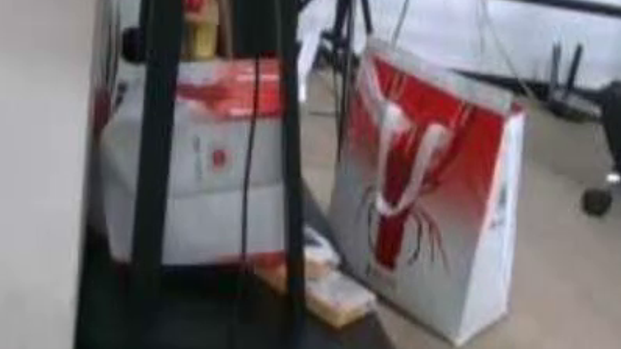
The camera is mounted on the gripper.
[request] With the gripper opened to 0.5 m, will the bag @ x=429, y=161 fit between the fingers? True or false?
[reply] true
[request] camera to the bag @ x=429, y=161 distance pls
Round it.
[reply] 1.2 m
